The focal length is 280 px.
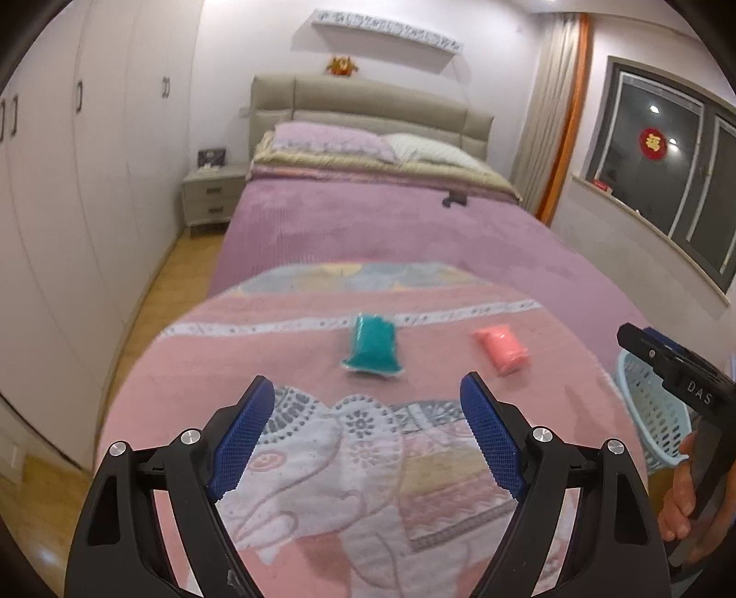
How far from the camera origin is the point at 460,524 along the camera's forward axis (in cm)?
15.5

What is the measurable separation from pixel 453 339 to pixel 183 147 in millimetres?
2223

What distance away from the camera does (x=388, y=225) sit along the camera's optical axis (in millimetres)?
984

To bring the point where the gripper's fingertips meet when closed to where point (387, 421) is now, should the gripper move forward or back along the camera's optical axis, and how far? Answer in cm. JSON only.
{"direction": "forward", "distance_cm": 8.4}

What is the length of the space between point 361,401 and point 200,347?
159mm

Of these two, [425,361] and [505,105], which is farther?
[505,105]

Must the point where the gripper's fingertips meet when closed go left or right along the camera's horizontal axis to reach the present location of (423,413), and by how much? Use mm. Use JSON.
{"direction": "right", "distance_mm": 47}

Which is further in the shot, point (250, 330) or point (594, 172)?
point (594, 172)

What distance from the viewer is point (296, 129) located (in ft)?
4.529

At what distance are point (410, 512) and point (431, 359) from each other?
14.5cm

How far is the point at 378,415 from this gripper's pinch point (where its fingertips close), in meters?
0.103

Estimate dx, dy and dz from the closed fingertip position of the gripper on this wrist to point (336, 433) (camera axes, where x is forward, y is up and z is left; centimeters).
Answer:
(7.0, -6.4, 2.4)

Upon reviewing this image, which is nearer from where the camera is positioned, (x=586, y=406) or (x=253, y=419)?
(x=253, y=419)

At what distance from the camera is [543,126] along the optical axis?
1762 mm

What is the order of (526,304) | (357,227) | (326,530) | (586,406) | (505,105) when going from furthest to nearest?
(505,105) > (357,227) > (526,304) > (586,406) > (326,530)

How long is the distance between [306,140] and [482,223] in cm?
101.3

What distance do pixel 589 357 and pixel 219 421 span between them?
0.423m

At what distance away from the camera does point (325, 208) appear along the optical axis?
1026mm

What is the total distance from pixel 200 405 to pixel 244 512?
9.5 cm

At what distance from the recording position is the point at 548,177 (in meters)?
1.882

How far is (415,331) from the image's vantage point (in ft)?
0.960

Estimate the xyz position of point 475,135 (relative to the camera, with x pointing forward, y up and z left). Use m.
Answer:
(1.941, 1.406, -0.899)

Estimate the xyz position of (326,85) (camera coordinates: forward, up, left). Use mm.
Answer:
(1480, 1479, 278)

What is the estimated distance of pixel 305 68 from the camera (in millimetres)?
1465

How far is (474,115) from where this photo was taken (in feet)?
6.011

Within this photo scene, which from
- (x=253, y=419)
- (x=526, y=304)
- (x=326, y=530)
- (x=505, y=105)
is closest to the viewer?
(x=253, y=419)

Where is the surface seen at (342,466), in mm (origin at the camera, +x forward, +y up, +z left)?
(182, -118, 19)
